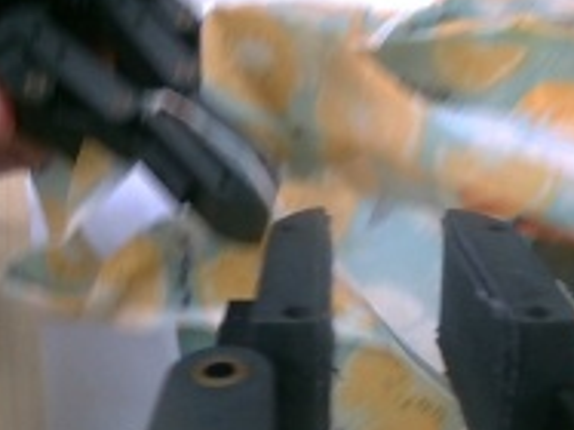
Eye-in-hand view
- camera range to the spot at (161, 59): 7.6 inches
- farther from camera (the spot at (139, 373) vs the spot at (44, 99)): the spot at (139, 373)
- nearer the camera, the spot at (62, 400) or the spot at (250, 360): the spot at (250, 360)
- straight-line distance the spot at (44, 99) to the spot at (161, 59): 1.3 inches
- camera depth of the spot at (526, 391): 2.8 inches
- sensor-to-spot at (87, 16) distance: 7.8 inches
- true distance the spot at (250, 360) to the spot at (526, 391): 1.2 inches
